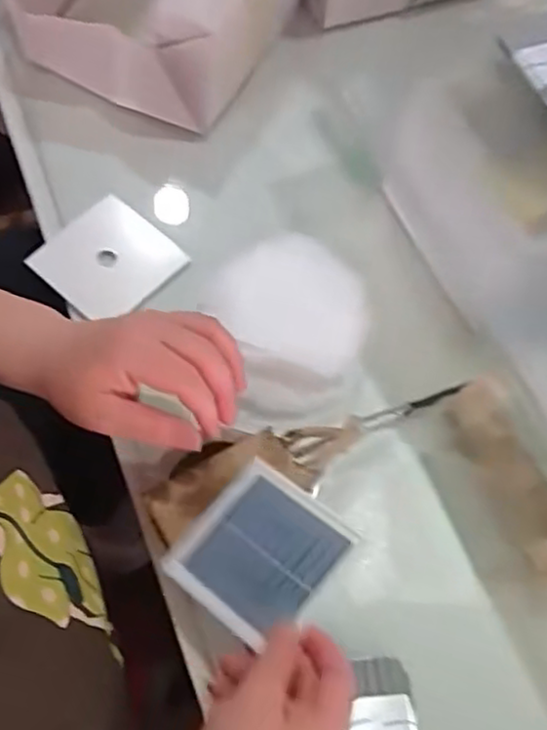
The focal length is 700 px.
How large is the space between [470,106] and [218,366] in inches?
11.78

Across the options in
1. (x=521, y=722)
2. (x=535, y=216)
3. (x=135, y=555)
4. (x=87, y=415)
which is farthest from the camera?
(x=135, y=555)

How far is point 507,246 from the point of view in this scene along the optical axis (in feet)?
1.63

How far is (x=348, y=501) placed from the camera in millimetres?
510

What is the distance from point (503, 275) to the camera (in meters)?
0.49

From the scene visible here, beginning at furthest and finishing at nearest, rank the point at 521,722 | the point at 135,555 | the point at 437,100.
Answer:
the point at 135,555
the point at 437,100
the point at 521,722

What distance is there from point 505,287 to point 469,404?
93 millimetres

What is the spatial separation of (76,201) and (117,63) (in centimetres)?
13.1

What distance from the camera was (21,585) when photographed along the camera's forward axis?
1.074 ft

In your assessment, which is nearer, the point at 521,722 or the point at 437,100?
the point at 521,722

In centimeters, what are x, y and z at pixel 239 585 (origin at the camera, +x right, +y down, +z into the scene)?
(-2.1, 13.6, 42.3)

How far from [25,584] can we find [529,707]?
33.3cm

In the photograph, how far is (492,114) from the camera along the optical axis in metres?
0.55

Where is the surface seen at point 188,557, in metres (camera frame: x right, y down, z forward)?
(-0.054, 0.123, 0.434)

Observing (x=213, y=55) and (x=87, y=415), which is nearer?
(x=87, y=415)

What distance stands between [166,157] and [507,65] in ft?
0.95

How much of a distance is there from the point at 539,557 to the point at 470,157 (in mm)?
289

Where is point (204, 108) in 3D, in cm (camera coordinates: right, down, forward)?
(-6.3, -22.8, 63.4)

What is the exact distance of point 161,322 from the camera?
0.43 m

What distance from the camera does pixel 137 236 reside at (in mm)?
598

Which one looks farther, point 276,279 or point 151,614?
point 151,614

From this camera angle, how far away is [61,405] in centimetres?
41.2

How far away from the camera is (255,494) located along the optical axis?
0.45 metres
